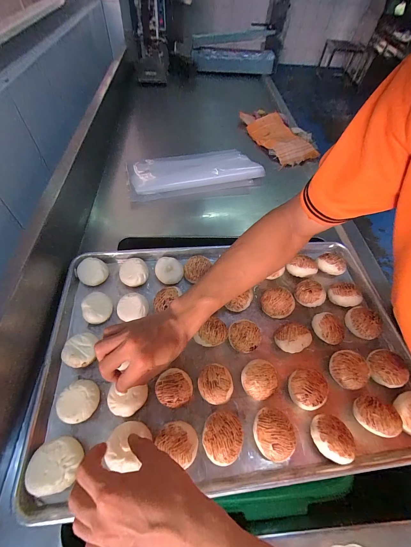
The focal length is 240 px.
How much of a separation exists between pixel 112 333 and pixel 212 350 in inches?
7.07

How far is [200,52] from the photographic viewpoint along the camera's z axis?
1359 millimetres

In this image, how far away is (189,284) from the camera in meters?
0.488

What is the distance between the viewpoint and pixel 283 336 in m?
0.409

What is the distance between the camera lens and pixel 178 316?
332 mm

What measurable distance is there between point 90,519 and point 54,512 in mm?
129

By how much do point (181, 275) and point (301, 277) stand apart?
0.833 ft

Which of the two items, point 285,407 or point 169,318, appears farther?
point 285,407

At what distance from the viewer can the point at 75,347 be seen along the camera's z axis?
376 mm

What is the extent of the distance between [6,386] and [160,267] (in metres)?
0.329

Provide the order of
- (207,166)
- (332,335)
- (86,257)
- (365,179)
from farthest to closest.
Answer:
(207,166) > (86,257) > (332,335) > (365,179)

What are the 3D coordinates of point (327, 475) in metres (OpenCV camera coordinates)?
(0.159, 0.263, 0.314)

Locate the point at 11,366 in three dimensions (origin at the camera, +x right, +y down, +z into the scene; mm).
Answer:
(-344, 166, 426)

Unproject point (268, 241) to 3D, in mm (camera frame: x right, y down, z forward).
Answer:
(93, -47, 356)

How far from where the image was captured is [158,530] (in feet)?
0.649

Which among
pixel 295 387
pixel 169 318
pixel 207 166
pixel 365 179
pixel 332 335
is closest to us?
pixel 365 179

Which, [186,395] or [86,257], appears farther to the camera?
[86,257]

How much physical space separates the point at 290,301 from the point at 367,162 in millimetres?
254

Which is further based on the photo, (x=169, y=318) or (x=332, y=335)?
(x=332, y=335)

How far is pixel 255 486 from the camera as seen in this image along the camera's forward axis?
0.992ft

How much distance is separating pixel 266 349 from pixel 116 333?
258mm

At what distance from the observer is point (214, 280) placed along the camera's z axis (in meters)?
0.347

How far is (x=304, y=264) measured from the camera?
507 mm
